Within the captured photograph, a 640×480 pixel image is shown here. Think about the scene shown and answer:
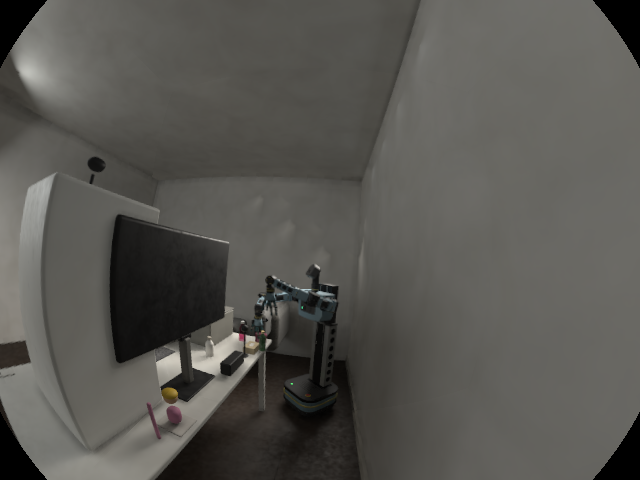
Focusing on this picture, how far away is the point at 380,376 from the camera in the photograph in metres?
1.131

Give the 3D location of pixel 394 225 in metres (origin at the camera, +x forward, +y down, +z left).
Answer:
(1.281, -0.088, -0.454)

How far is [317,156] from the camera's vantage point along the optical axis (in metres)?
2.512

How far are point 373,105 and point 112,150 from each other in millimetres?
3533

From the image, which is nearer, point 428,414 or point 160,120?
point 428,414

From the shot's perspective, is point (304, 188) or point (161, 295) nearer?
point (161, 295)

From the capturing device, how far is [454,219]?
0.580 meters

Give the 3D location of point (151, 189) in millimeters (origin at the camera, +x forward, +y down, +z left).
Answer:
(3251, -967, 3228)

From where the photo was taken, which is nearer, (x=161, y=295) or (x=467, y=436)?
(x=467, y=436)

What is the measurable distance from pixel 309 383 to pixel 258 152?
8.634 ft

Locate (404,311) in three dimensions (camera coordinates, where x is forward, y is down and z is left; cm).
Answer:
(94.8, 33.9, -40.1)

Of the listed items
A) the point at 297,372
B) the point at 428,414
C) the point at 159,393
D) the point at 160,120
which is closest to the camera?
the point at 428,414

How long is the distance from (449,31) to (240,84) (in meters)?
1.452

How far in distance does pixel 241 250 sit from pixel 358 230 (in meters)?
1.766

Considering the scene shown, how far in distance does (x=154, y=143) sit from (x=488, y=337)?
3344mm

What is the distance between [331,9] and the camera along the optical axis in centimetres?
67.9

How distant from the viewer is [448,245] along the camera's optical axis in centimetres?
61.0

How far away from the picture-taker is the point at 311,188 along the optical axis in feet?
10.549

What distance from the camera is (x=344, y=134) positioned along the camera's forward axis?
1980 mm

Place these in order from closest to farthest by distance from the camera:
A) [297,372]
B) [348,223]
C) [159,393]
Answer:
1. [159,393]
2. [297,372]
3. [348,223]

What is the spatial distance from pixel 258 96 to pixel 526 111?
1.768m

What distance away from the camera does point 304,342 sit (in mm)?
2970

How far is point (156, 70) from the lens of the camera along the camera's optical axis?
95.6 cm
